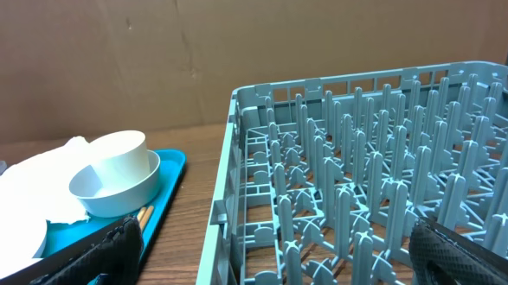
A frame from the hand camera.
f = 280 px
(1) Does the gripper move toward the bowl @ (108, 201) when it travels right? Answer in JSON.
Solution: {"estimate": false}
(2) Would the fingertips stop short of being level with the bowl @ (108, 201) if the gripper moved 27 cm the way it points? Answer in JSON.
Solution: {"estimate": false}
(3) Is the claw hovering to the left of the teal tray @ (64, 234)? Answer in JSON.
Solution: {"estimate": false}
